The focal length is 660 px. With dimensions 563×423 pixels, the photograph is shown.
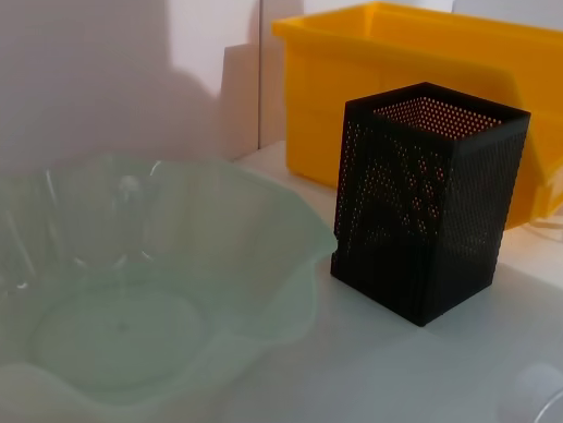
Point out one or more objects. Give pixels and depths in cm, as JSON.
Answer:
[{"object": "pen holder", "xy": [430, 195], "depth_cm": 33.0}, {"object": "fruit plate", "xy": [118, 293], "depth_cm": 38.2}]

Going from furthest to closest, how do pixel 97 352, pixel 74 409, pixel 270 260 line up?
1. pixel 270 260
2. pixel 97 352
3. pixel 74 409

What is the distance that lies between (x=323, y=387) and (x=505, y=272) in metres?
0.165

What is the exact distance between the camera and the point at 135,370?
1.070ft

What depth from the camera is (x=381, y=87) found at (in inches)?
17.67

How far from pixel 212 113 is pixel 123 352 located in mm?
243

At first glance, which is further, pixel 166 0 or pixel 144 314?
pixel 166 0

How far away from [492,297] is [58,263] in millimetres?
255

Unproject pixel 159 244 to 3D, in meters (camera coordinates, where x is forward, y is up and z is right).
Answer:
(0.416, -0.021, -0.076)

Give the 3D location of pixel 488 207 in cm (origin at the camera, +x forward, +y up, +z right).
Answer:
(36.0, 0.2, 11.3)

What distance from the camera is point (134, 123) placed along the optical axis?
46.2 centimetres

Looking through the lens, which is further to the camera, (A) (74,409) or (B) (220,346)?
(B) (220,346)

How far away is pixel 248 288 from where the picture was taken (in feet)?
1.275

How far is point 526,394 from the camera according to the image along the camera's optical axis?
251 mm

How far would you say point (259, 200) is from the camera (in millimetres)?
403

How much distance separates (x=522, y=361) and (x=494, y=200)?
87mm

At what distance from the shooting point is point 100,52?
42.3 centimetres

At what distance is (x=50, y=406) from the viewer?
0.290 m
